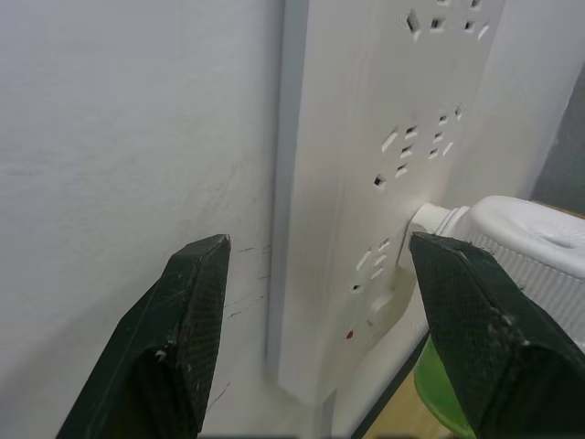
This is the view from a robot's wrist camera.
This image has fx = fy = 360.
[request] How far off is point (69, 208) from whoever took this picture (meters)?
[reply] Approximately 0.073 m
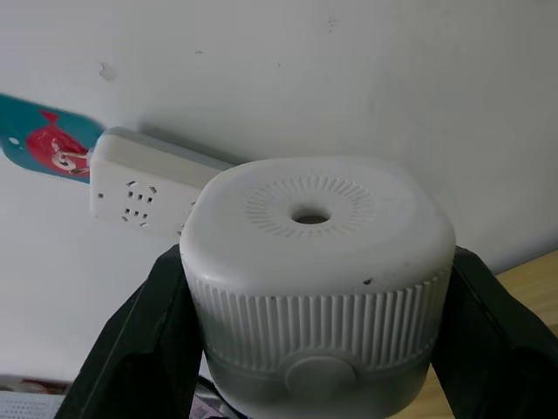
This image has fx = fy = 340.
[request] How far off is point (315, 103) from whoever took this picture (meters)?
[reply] Approximately 0.194 m
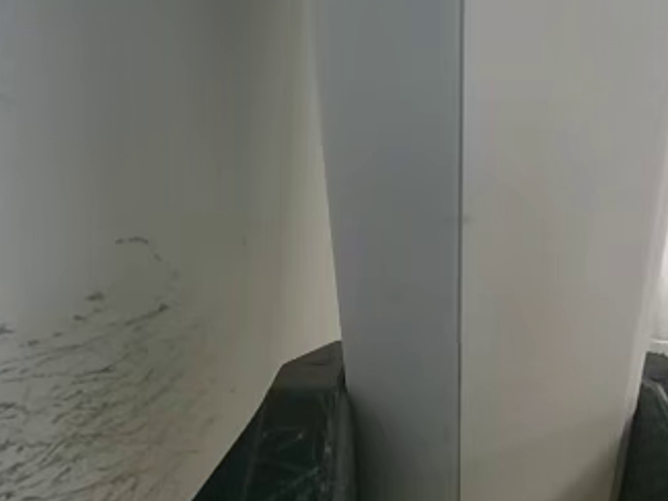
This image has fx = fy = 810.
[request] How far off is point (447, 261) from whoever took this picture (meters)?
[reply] Approximately 0.067 m
